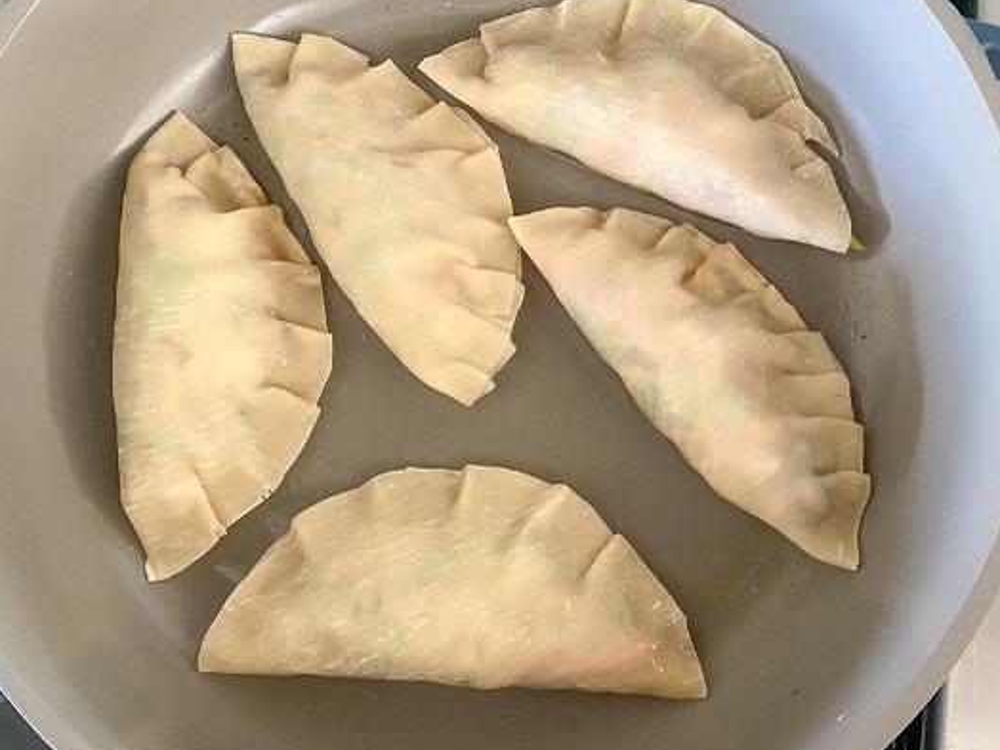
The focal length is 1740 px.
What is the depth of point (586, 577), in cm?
35.3
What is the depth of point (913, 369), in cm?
36.3
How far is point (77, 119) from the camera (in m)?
0.366
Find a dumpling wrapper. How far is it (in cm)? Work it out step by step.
Location: (458, 592)
Edge pixels: (241, 584), (684, 615)
Apparent span = sqrt((684 - 241)^2 + (615 - 584)^2) = 444 px
True span: about 8.9 cm
Depth = focal length * true span / apparent span = 1740 * 8.9 / 444 = 34.9 cm
